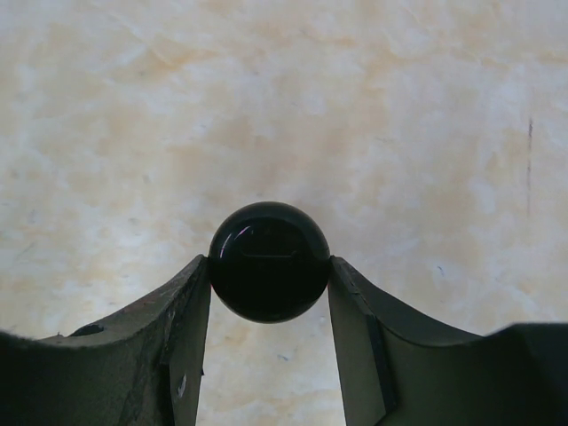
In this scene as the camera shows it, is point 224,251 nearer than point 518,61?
Yes

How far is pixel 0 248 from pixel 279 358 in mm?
219

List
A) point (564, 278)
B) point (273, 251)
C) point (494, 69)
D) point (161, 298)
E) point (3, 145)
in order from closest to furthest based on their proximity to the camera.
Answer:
1. point (161, 298)
2. point (273, 251)
3. point (564, 278)
4. point (494, 69)
5. point (3, 145)

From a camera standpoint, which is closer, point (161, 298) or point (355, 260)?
point (161, 298)

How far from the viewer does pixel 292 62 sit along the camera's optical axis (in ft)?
0.823

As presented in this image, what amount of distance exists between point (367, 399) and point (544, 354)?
0.067 meters

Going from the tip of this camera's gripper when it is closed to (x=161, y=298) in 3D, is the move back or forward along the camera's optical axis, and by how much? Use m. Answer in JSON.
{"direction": "back", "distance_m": 0.052}

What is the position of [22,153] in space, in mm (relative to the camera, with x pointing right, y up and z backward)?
(-199, 48, -262)

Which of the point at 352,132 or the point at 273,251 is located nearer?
the point at 273,251

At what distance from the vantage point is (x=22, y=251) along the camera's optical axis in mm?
252

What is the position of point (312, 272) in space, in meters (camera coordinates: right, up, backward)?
(0.011, -0.022, -0.133)

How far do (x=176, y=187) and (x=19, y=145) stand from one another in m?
0.131

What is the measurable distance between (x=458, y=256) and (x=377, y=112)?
111 millimetres

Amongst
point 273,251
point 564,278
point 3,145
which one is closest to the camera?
point 273,251

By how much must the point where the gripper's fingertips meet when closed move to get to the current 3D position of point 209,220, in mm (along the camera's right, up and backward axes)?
(-48, 17, -93)

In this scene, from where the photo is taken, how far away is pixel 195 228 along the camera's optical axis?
0.242 meters

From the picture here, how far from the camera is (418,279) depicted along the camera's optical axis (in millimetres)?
224

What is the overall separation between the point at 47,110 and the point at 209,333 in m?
0.210

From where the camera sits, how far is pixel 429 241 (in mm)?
227

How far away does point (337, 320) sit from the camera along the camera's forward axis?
134 millimetres

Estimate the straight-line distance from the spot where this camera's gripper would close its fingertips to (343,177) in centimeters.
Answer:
10.9

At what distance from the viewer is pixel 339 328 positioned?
13.2 centimetres

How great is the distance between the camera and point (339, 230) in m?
0.233

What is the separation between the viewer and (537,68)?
0.769 ft

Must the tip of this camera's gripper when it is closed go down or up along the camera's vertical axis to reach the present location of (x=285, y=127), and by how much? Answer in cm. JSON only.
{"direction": "up", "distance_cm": 8.3}

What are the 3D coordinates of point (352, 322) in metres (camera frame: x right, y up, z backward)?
(0.022, -0.033, -0.109)

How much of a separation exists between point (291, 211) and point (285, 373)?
5.39 inches
